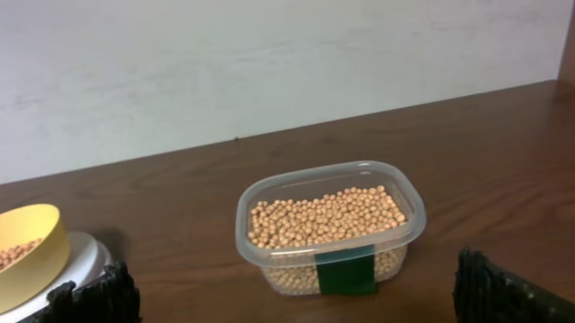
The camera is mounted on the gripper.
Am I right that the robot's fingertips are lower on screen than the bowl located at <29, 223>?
yes

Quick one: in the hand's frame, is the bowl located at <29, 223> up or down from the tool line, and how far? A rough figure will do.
0.12 meters down

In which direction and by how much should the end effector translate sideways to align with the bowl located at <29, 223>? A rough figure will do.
0.28 meters left

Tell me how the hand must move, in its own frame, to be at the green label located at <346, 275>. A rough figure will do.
0.05 meters right; 0.11 meters down; 0.14 meters forward

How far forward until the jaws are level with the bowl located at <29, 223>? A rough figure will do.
about 0.22 meters

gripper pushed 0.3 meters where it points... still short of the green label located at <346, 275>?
no

